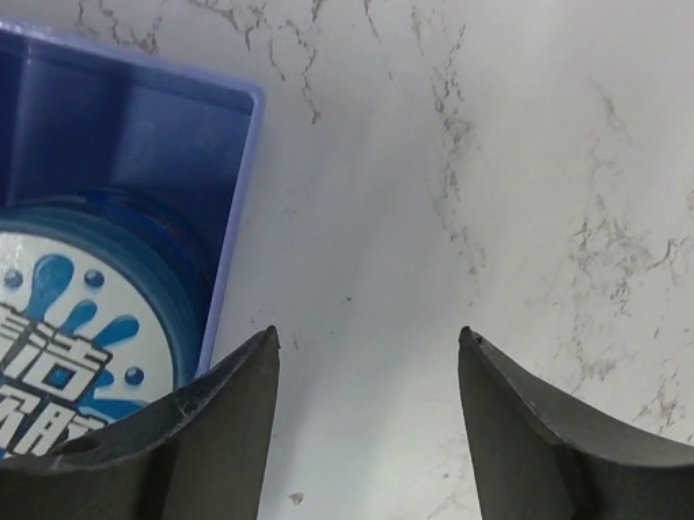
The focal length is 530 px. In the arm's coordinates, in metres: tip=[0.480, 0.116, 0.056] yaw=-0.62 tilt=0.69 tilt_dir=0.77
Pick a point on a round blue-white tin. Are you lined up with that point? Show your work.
Round blue-white tin: pixel (75, 296)
Spot straight below the gripper: (351, 307)
Gap right in the image ≈ -0.061 m
Gap up in the image ≈ 0.025 m
Image right, in the arm's axes = (cos(yaw), sin(yaw)) = (cos(-0.62), sin(-0.62)) = (0.814, -0.581)
Image up, in the arm's axes = (-sin(yaw), cos(yaw)) = (0.581, 0.814)
Move = gap right × image right + gap up × image up = -0.061 × (0.814, -0.581) + 0.025 × (0.581, 0.814) = (-0.035, 0.056) m
Goal = tip + move = (0.480, 0.116) + (-0.035, 0.056) = (0.445, 0.172) m
Distance to move = √((-0.035)² + 0.056²) = 0.066 m
Lined up (within 0.02 m)? 0.066 ≥ 0.02, so no
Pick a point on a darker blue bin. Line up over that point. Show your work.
Darker blue bin: pixel (52, 113)
Spot straight below the gripper: (351, 307)
Gap right in the image ≈ -0.091 m
Gap up in the image ≈ 0.067 m
Image right, in the arm's axes = (cos(yaw), sin(yaw)) = (cos(-0.62), sin(-0.62)) = (0.814, -0.581)
Image up, in the arm's axes = (-sin(yaw), cos(yaw)) = (0.581, 0.814)
Move = gap right × image right + gap up × image up = -0.091 × (0.814, -0.581) + 0.067 × (0.581, 0.814) = (-0.035, 0.107) m
Goal = tip + move = (0.480, 0.116) + (-0.035, 0.107) = (0.445, 0.223) m
Distance to move = √((-0.035)² + 0.107²) = 0.113 m
Lined up before moving (within 0.02 m)? 0.113 ≥ 0.02, so no
